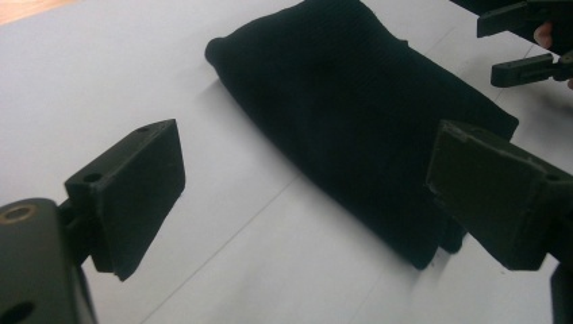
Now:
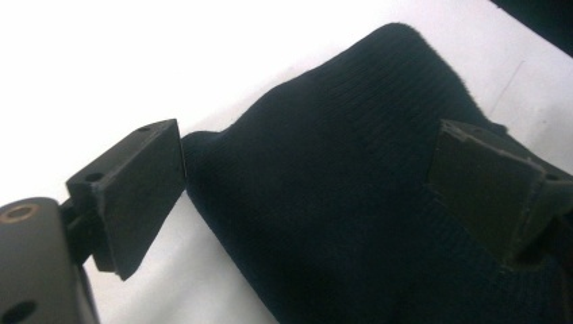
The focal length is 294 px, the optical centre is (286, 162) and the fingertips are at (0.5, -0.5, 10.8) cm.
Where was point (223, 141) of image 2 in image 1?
[231, 44]
